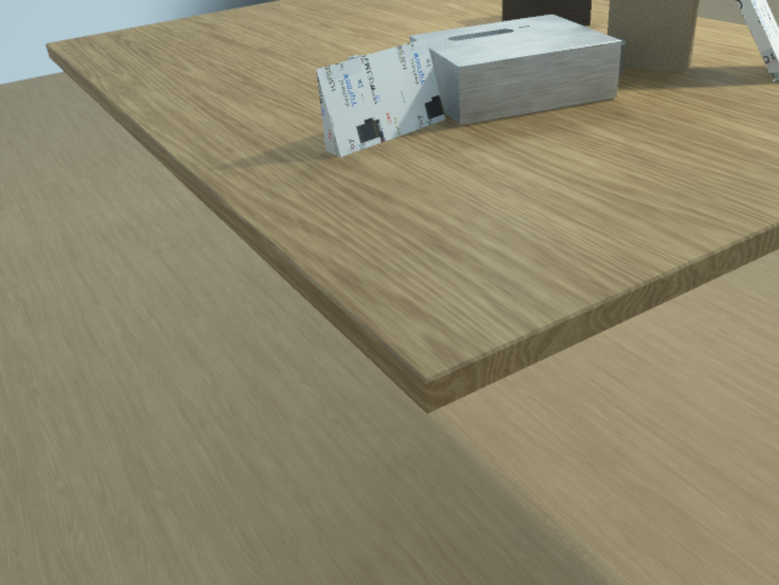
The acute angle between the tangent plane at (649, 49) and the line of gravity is 0 deg.
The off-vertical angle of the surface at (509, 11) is 0 deg.
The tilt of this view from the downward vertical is 59 deg.
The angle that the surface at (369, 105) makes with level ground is 73 deg.
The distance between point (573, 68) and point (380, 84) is 21.9 centimetres.
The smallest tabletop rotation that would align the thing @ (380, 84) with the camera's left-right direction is 40 deg.
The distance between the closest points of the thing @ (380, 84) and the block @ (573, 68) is 0.5 centimetres.
